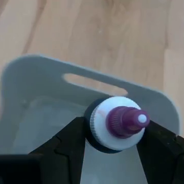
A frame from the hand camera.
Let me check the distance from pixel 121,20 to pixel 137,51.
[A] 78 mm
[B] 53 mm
B
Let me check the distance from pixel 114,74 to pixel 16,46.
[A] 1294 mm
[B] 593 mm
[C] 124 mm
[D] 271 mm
C
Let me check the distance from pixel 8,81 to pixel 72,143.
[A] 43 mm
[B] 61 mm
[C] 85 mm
C
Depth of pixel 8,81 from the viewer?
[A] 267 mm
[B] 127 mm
B
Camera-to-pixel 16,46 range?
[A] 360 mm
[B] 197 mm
B
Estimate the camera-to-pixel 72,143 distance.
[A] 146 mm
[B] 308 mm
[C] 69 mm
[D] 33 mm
C
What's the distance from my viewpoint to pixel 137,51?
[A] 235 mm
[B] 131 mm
A
